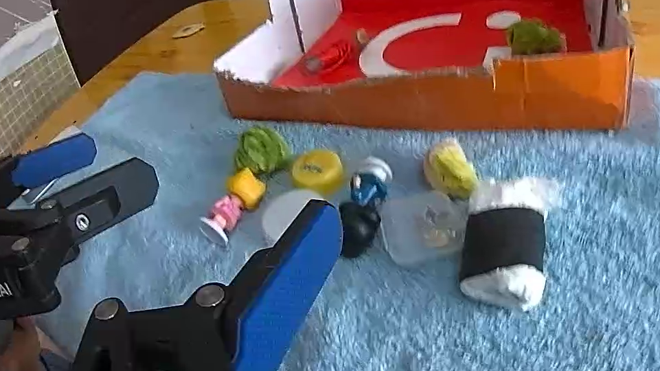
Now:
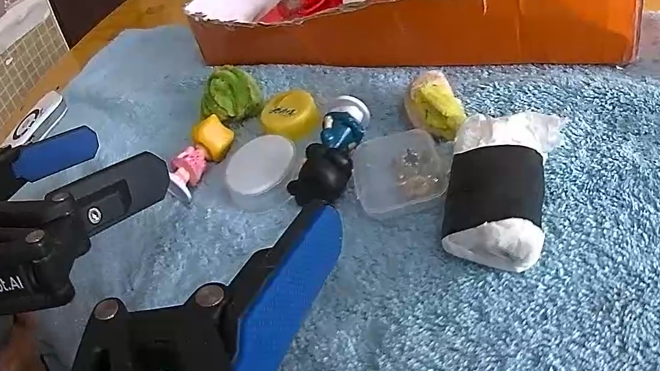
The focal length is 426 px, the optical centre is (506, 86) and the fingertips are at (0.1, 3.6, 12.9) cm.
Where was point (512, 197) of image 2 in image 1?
[518, 247]
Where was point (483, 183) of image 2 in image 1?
[493, 235]
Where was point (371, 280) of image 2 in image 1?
[399, 317]
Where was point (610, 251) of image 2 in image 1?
[600, 293]
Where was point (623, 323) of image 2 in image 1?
[610, 351]
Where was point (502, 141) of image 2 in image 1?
[509, 202]
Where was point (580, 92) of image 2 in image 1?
[576, 157]
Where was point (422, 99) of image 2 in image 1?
[439, 164]
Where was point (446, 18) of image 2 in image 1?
[459, 92]
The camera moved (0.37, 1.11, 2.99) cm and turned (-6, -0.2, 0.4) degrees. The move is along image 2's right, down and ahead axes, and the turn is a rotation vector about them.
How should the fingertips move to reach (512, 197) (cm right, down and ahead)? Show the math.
Same point in image 1: (518, 247)
Lens distortion: small
Corrected for the turn = (518, 247) rotated by (6, 0.2, -0.4) degrees = (520, 198)
Disparity in x = 520 - 512 = 8 px, too small to triangulate
Depth by eye ≈ 13.4 cm
Right of the camera = (x - centre x) × depth / focal length = (512 - 506) × 13.4 / 426 = 0.2 cm
Down from the camera = (y - centre y) × depth / focal length = (197 - 86) × 13.4 / 426 = 3.5 cm
From the fingertips = (right, down, depth) - fingertips = (0.2, 3.5, 13.4) - (0.1, 3.6, 12.9) = (0.1, -0.1, 0.5) cm
Between the fingers? yes
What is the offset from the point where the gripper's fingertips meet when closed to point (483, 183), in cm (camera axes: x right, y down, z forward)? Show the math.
Same point in image 1: (493, 235)
Lens distortion: small
Corrected for the turn = (493, 235) rotated by (6, 0.2, -0.4) degrees = (496, 187)
Disparity in x = 496 - 483 = 13 px
Pixels from centre = 496 - 506 = -10 px
Depth = (focal length × move right - pixels from centre × move ahead) / disparity = (426 × 0.37 - (-10) × 2.99) / 13 = (157.62 - (-29.9)) / 13 = 187.52 / 13 = 14.4 cm
Right of the camera = (x - centre x) × depth / focal length = (483 - 506) × 14.4 / 426 = -0.8 cm
Down from the camera = (y - centre y) × depth / focal length = (183 - 86) × 14.4 / 426 = 3.3 cm
From the fingertips = (right, down, depth) - fingertips = (-0.8, 3.3, 14.4) - (0.1, 3.6, 12.9) = (-0.9, -0.3, 1.5) cm
Between the fingers? no
